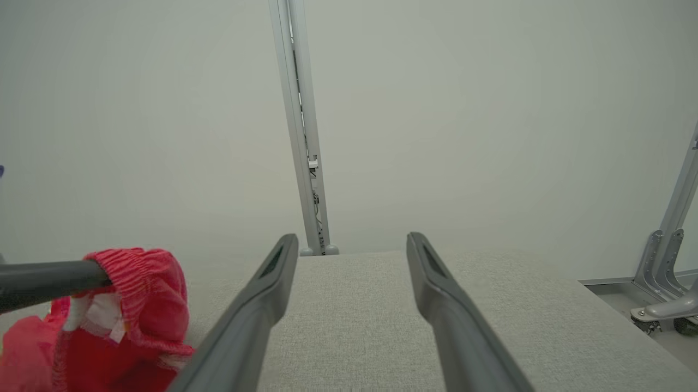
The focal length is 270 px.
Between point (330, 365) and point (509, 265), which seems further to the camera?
point (509, 265)

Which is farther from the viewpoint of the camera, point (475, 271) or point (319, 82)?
point (319, 82)

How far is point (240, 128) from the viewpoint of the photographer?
66.5 centimetres

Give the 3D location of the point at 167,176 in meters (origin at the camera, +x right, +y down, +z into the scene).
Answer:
(-0.474, -0.050, 0.698)

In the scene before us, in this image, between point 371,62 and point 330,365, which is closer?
point 330,365

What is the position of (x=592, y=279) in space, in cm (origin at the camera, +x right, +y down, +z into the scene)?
(74.7, 25.7, 79.2)

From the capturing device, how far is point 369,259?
45.0 centimetres

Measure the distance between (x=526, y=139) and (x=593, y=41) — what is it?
26.0cm

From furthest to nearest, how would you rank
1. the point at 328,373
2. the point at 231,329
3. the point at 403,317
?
1. the point at 403,317
2. the point at 328,373
3. the point at 231,329

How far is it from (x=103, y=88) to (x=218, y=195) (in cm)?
37.1

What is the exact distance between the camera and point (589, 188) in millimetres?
702

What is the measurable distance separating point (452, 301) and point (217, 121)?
0.714 meters

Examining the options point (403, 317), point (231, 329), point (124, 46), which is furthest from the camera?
point (124, 46)

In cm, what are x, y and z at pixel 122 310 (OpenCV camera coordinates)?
(-13.2, 6.8, 15.3)

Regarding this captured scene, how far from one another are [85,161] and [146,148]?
17.6 centimetres

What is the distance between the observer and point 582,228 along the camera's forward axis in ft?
2.428

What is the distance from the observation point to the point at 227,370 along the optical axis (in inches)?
2.28

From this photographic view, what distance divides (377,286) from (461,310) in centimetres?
31.3

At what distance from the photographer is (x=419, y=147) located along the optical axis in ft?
2.241

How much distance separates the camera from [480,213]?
2.411 ft

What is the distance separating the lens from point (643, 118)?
2.096ft

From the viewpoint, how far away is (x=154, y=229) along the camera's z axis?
743 mm

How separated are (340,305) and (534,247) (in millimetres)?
694
